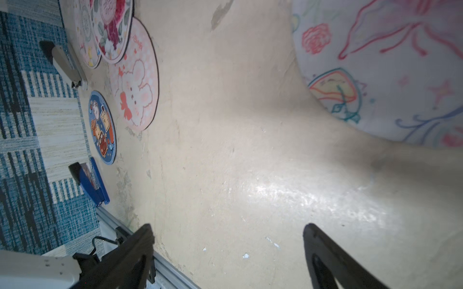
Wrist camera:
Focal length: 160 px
the 3d offset from hand to the pink bunny coaster @ (134, 72) in hand frame Answer: left: 0.170m, up: 0.064m, forward: 0.246m
